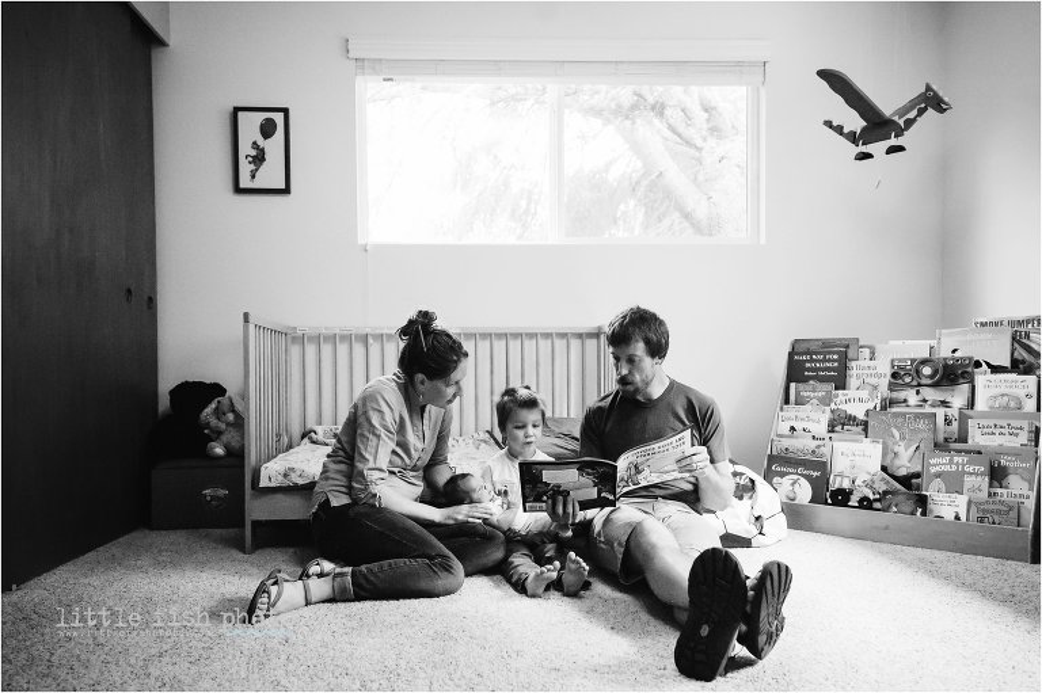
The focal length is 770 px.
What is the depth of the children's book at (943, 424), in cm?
252.9
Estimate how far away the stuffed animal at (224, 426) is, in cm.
290.6
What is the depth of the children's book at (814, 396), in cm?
286.7
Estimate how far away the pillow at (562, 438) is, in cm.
276.8
